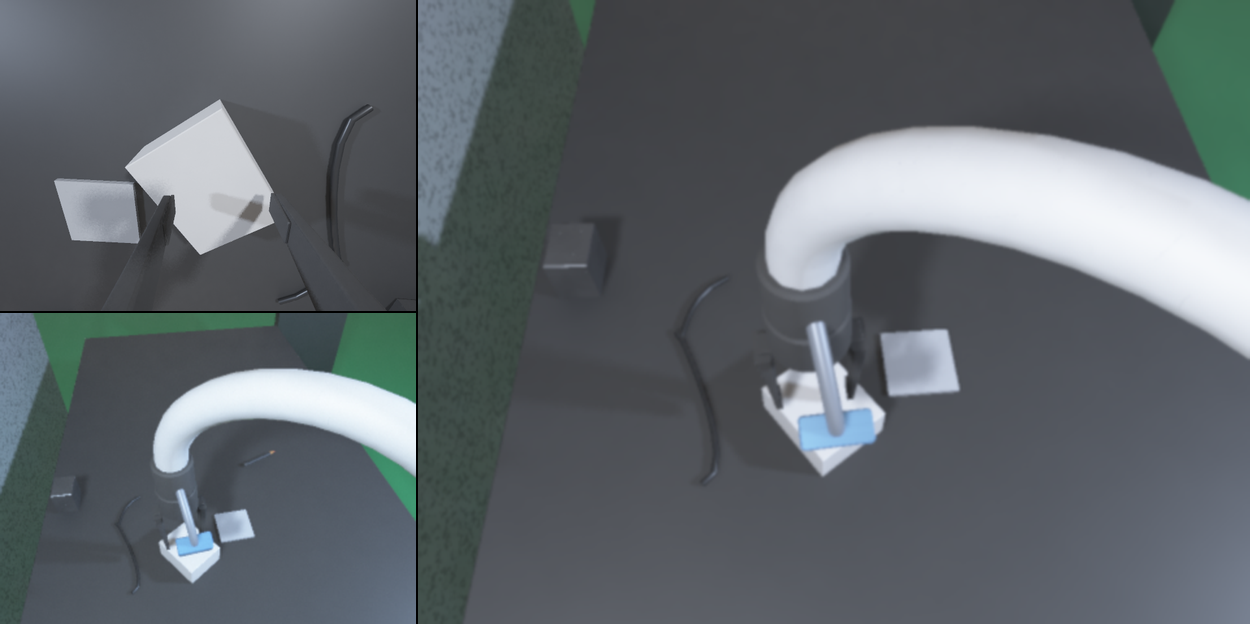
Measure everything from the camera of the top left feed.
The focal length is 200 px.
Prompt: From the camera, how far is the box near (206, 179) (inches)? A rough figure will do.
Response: approx. 6 in

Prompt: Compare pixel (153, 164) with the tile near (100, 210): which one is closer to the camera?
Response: pixel (153, 164)

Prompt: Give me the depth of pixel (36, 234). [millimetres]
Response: approx. 225 mm

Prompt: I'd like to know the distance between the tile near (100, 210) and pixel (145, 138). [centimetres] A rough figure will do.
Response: approx. 9 cm

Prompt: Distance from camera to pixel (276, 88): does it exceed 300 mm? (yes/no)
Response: no

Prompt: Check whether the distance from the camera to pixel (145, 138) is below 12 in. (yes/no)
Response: yes

